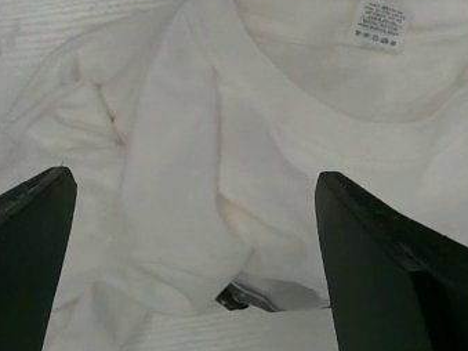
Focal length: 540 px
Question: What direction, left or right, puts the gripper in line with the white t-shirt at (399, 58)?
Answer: right

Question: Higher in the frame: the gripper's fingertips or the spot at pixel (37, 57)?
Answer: the spot at pixel (37, 57)

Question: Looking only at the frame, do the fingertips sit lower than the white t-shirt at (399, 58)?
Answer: yes

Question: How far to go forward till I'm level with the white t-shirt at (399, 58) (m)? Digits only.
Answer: 0.132

